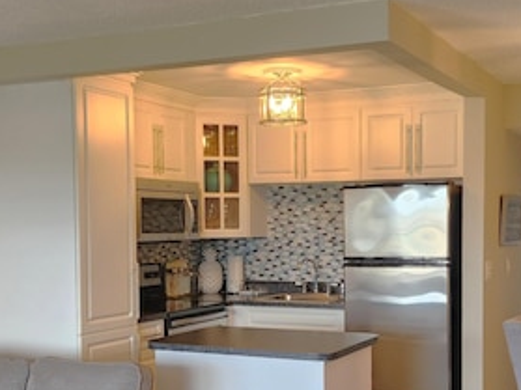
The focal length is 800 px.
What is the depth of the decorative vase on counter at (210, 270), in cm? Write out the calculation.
Endpoints: (210, 246), (210, 295)
Real size ≈ 37.5 cm
Apparent size = 295 - 246 = 49 px
Depth = focal length · real size / apparent size = 800 · 37.5 / 49 = 612.2 cm
